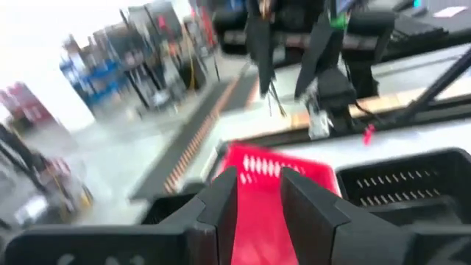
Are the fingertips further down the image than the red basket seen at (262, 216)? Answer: No.
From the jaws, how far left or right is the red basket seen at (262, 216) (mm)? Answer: Estimate: 19 mm right.
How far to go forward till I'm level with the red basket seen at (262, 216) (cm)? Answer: About 13.6 cm along the axis.
